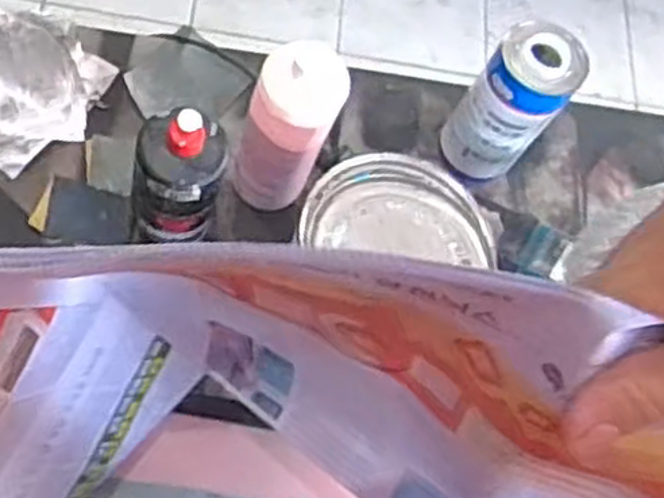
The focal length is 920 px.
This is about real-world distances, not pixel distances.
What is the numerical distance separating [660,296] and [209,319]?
0.281 metres

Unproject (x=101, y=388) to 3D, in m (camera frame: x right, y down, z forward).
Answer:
(-0.162, 0.096, 0.637)

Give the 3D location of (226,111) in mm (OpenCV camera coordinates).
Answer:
(-125, -161, 1054)

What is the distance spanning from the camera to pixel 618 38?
228.4cm

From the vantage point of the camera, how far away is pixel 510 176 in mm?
1123

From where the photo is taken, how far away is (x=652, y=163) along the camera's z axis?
3.864 feet

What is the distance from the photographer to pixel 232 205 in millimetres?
1000

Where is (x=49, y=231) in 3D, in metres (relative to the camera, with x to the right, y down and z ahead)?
(-0.302, -0.018, 0.946)

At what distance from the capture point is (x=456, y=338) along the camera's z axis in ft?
1.223

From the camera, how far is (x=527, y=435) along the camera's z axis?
38.1cm

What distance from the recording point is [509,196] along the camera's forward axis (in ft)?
3.663

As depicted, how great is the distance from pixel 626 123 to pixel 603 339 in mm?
942

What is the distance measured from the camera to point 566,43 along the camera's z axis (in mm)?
958

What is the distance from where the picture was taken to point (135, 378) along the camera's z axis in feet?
2.255
